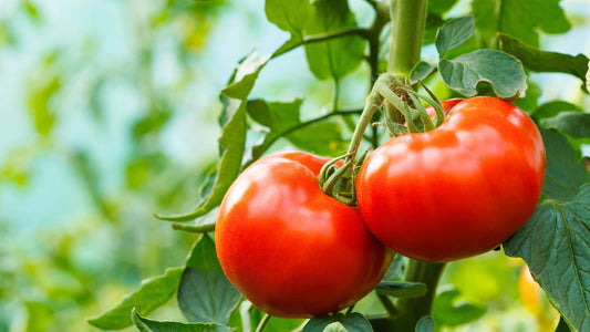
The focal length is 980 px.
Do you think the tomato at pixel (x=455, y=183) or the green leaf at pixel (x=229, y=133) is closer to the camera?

The tomato

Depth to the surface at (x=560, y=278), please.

16.6 inches

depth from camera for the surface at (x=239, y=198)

17.5 inches

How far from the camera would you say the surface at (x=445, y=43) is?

18.6 inches

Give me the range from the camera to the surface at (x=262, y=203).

17.3 inches

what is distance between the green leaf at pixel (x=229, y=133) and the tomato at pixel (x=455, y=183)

5.0 inches

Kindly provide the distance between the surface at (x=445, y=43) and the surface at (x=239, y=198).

4.9 inches

